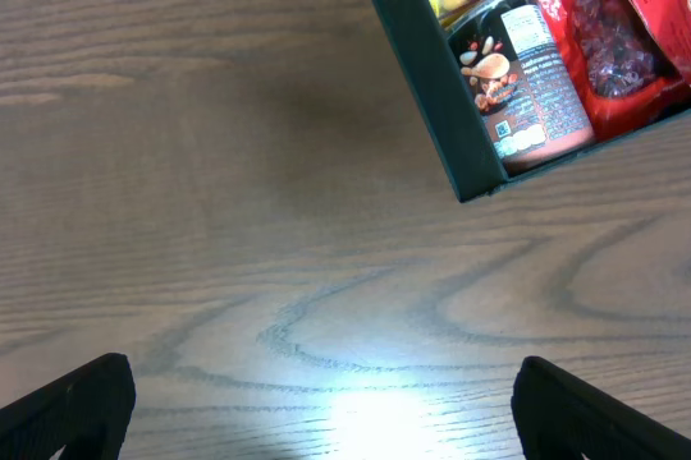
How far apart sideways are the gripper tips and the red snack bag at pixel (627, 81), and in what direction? 19.0 cm to the right
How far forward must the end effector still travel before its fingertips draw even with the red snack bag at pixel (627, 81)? ~19.7 cm
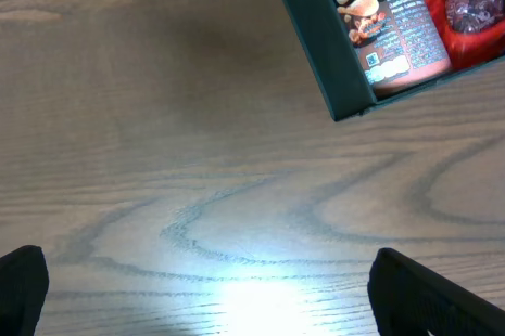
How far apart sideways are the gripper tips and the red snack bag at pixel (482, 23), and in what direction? 20.0 cm to the right
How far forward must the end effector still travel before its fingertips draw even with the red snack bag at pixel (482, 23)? ~19.2 cm
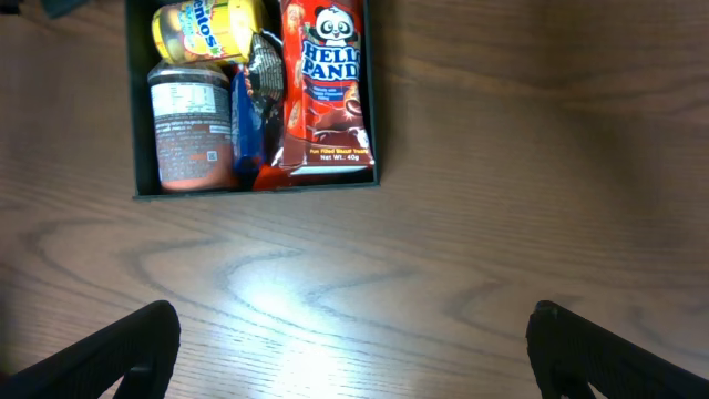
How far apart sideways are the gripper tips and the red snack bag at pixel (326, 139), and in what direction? 1.9 cm to the left
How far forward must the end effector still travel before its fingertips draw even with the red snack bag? ~18.0 cm
